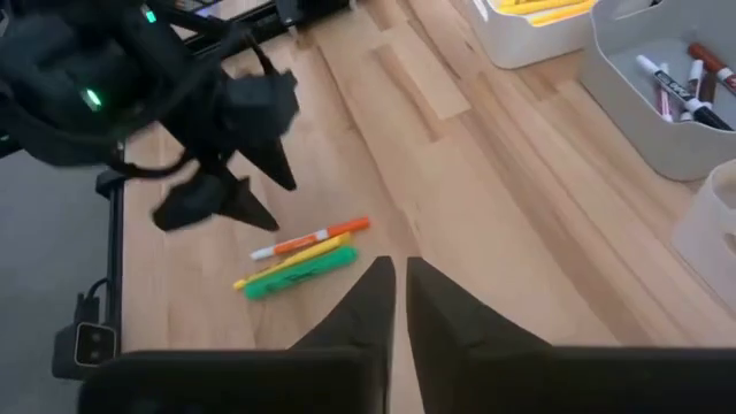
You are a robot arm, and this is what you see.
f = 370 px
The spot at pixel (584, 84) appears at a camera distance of 42.8 centimeters.
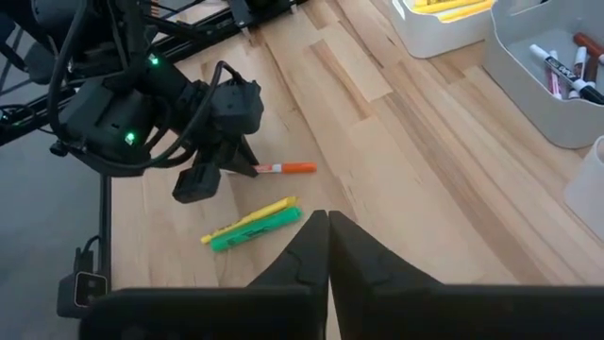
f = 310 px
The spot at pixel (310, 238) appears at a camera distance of 8.1 centimeters.
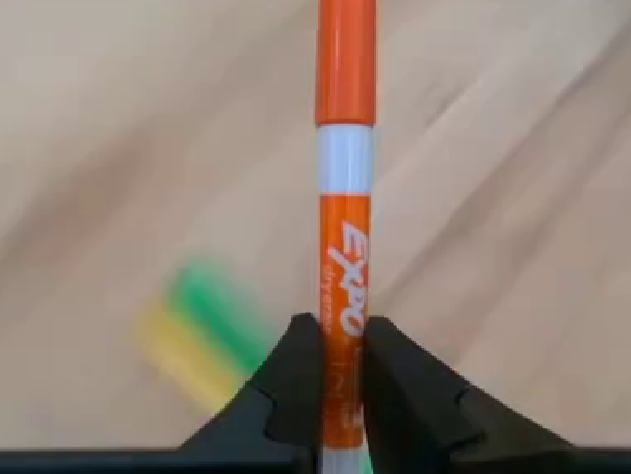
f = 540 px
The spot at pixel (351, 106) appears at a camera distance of 9.7 centimeters.
